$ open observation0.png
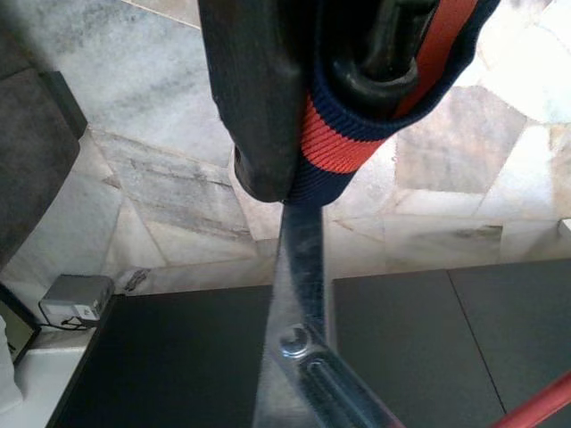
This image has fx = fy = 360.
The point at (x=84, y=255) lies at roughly 40.2 inches from the camera.
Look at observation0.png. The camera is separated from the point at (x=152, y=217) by 36.5 inches.
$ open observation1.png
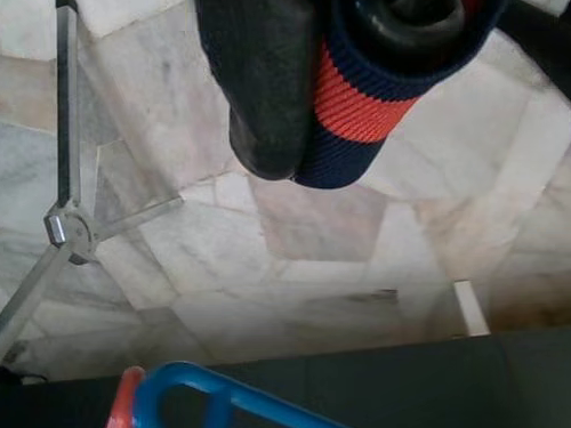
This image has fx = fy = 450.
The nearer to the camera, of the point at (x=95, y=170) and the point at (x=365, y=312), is the point at (x=95, y=170).
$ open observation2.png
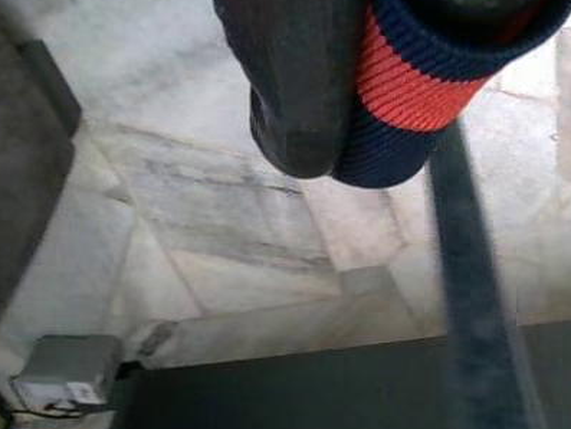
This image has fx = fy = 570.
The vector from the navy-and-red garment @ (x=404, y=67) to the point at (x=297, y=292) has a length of 38.9 inches.
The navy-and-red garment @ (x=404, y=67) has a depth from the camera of 2.5 inches.
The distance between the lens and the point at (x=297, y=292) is 40.9 inches.
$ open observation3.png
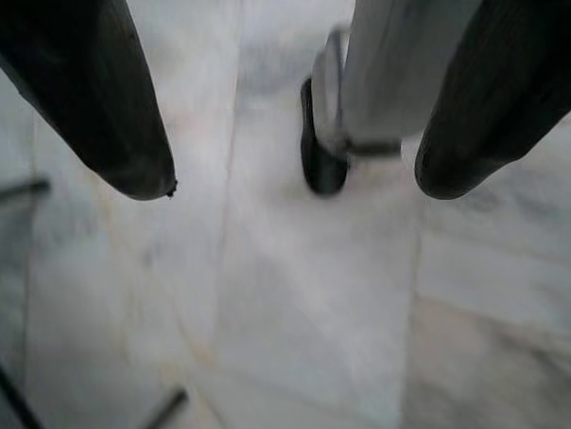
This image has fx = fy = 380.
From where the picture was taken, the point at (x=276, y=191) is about 24.1 inches away.
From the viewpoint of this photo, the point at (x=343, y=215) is 24.1 inches away.
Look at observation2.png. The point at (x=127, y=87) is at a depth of 32.2 inches.
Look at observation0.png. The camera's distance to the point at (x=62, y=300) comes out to 39.8 inches.
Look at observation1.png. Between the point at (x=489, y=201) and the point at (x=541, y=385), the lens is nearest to the point at (x=541, y=385).
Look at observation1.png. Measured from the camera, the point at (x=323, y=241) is 38.9 inches away.
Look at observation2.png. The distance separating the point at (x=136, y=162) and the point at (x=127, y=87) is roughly 5.0 inches.
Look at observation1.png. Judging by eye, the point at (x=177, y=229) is 38.2 inches from the camera.
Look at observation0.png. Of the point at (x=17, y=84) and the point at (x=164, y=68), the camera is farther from the point at (x=164, y=68).
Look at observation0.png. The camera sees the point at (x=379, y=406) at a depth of 3.1 inches.
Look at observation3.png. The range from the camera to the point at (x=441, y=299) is 24.3 inches.
